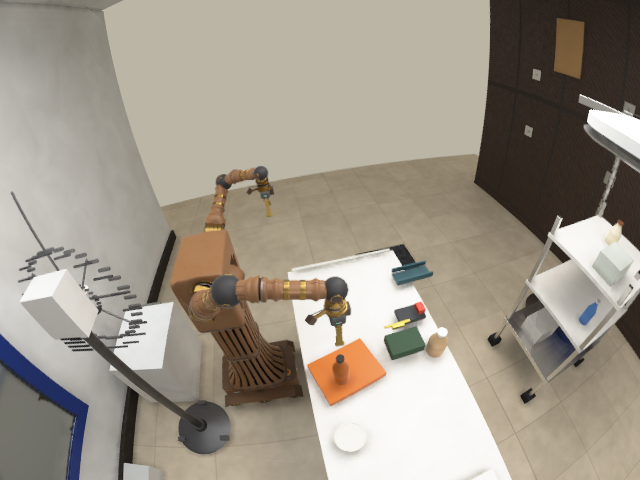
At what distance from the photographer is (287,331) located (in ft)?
7.292

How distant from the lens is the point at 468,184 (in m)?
3.850

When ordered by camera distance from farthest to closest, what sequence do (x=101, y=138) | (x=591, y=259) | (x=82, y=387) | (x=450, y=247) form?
(x=450, y=247) → (x=101, y=138) → (x=82, y=387) → (x=591, y=259)

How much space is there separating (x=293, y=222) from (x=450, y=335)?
221.1 centimetres

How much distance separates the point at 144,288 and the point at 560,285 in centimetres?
350.2

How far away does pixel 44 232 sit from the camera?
1173 mm

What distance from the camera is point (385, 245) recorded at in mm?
2947

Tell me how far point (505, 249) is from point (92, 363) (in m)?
3.956

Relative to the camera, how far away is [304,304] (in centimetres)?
149.4

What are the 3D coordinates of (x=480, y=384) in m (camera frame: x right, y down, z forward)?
(1.169, 1.052, 1.635)

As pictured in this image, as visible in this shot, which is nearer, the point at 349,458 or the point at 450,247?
the point at 349,458

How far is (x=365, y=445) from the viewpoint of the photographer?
888mm

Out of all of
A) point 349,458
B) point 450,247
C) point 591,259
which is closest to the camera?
point 349,458

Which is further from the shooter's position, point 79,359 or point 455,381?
point 79,359

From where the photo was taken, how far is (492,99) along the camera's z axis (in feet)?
9.662

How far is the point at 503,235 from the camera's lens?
2868mm

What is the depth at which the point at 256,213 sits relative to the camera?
3690 millimetres

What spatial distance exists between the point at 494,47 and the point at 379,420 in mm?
4066

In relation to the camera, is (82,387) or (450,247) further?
(450,247)

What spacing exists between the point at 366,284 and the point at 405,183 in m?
2.832

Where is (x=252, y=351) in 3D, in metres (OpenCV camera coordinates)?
(-0.380, 0.628, 1.472)

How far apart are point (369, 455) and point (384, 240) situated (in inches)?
93.22

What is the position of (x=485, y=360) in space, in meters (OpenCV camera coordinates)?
(1.274, 0.928, 1.775)
